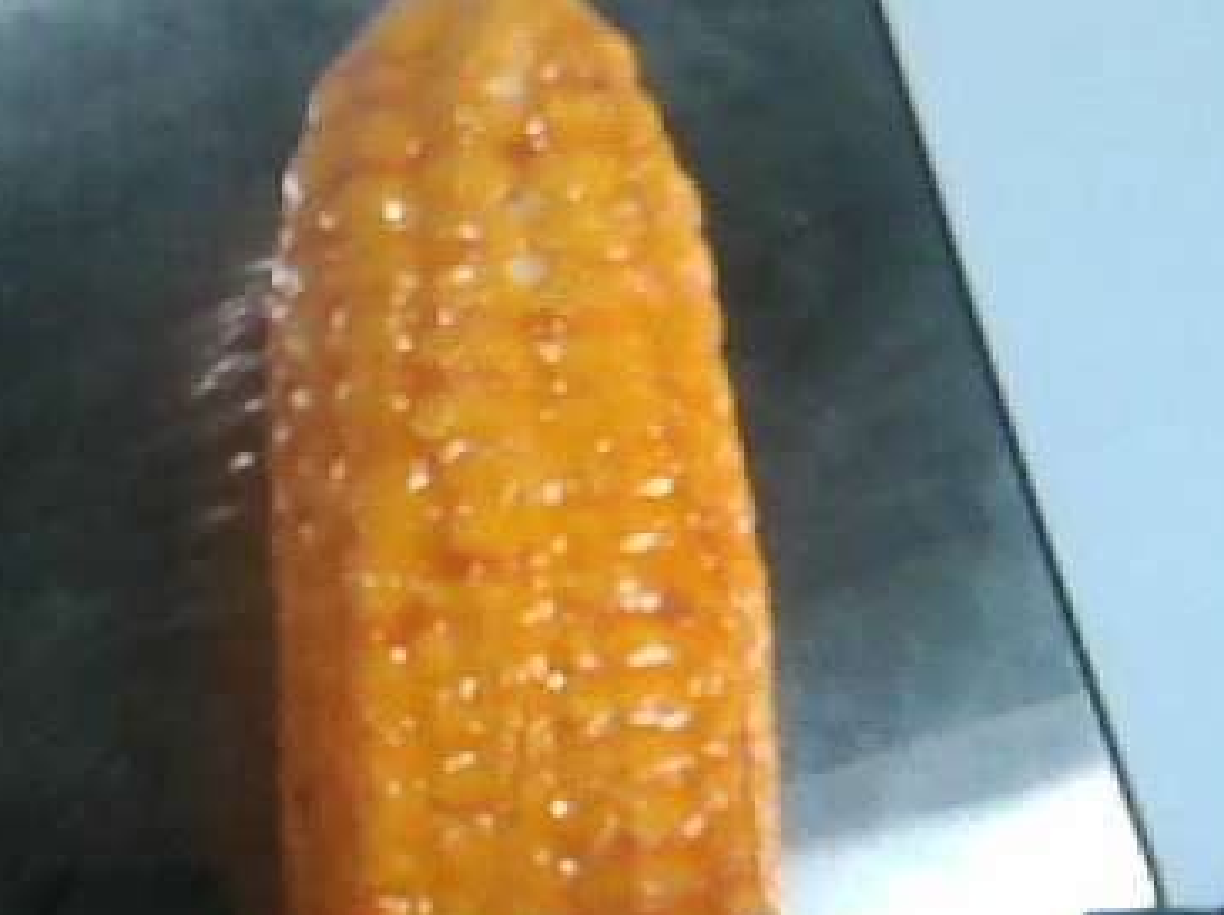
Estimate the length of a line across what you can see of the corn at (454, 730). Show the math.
True size ≈ 3.5 cm
Opposite edges: (284, 736), (770, 720)
Apparent size = √((770 - 284)² + (736 - 720)²) = 486 px
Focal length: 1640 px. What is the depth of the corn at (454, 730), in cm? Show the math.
Distance from the camera = focal length × true size / apparent size = 1640 × 3.5 / 486 = 11.8 cm
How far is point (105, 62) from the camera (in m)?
0.147
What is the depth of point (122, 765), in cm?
14.2
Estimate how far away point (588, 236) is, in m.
0.120
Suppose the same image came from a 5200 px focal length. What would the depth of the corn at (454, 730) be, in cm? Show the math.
Distance from the camera = focal length × true size / apparent size = 5200 × 3.5 / 486 = 37.4 cm
